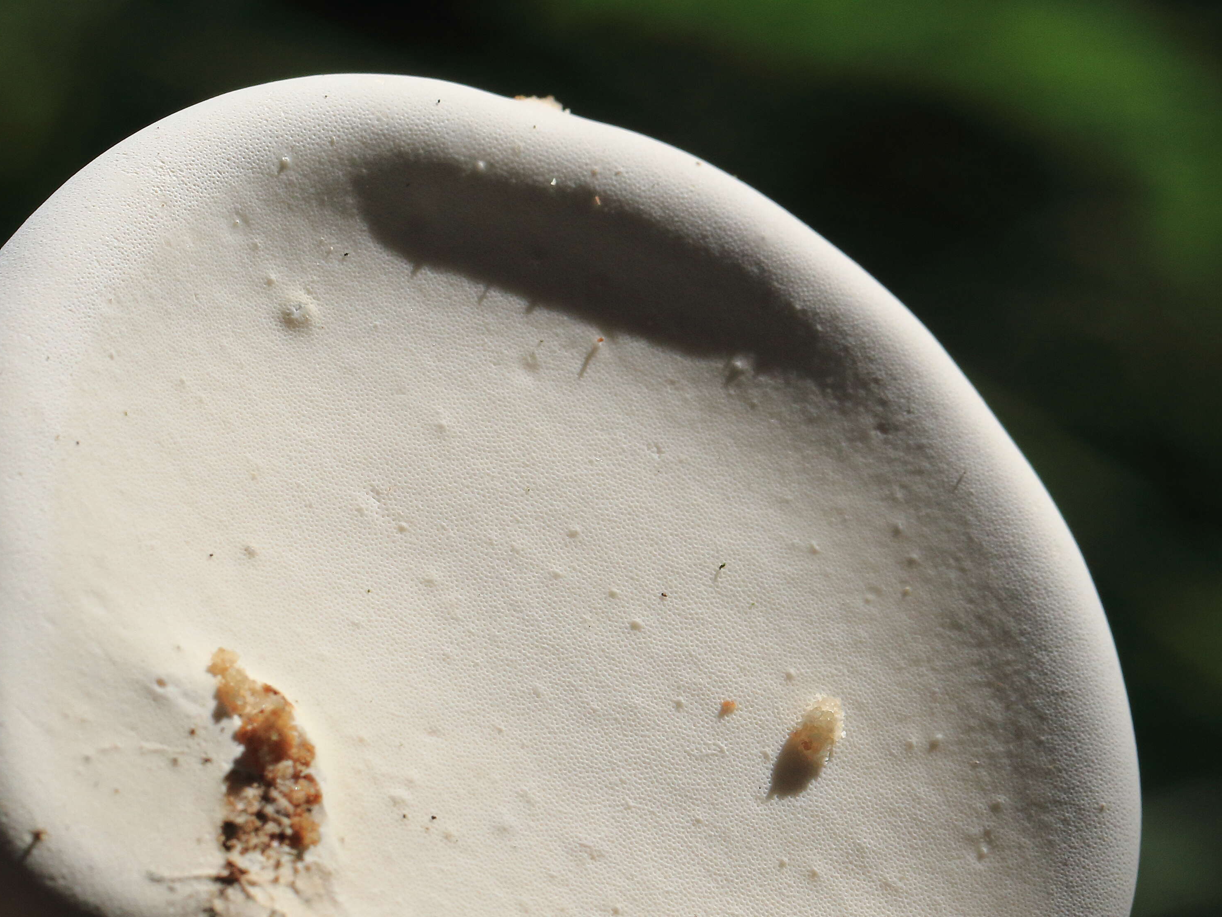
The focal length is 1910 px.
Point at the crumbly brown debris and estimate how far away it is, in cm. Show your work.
Position in the image: (266, 767)
Edges: (231, 649), (283, 851)
Apparent size = √((283 − 231)² + (851 − 649)²) = 209 px
Real size ≈ 1.2 cm
Depth = focal length × real size ÷ apparent size = 1910 × 1.2 ÷ 209 = 11.0 cm
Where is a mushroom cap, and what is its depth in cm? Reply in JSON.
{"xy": [522, 666], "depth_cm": 12.0}
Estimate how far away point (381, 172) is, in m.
0.122
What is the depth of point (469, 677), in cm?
11.9
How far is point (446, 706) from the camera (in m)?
0.118
